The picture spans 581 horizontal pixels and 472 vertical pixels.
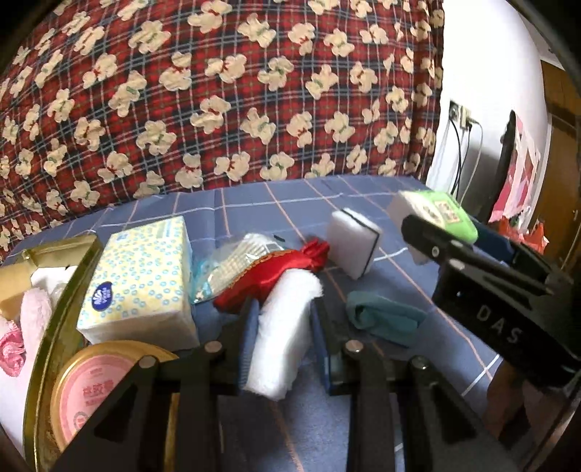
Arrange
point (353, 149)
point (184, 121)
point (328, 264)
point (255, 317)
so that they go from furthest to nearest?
1. point (353, 149)
2. point (184, 121)
3. point (328, 264)
4. point (255, 317)

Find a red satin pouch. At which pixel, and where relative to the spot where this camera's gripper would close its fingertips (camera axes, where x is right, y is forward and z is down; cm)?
[275,273], offset (-0.5, 0.9, -1.9)

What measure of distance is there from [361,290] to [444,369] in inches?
4.58

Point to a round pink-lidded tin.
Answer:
(90, 395)

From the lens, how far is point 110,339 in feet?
0.37

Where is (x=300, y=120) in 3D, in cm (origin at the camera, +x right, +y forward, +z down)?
(3.4, 40.8, -26.6)

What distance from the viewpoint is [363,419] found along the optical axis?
43 mm

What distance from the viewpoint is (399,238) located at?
293mm

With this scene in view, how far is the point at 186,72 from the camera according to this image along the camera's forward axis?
266 mm

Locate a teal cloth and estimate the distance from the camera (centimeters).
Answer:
(384, 320), 16.1 centimeters

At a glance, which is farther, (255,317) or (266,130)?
(266,130)

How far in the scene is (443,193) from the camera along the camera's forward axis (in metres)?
0.14

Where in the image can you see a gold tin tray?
[54,326]

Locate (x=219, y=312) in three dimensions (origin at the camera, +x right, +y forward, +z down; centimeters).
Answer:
(-5.7, 18.4, 5.7)

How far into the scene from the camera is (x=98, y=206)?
34.4 cm

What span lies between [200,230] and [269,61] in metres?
0.34

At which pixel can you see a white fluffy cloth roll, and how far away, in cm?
(283, 333), 10.2 cm

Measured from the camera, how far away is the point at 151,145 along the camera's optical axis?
32.6 centimetres

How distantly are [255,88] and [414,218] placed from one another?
0.38m

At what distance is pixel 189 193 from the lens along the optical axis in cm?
39.8

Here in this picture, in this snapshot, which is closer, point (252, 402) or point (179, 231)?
point (252, 402)

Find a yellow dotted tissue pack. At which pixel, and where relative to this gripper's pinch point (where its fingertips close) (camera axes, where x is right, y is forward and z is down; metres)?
[139,283], offset (-0.104, 0.004, -0.009)

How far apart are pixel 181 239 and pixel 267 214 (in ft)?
0.57
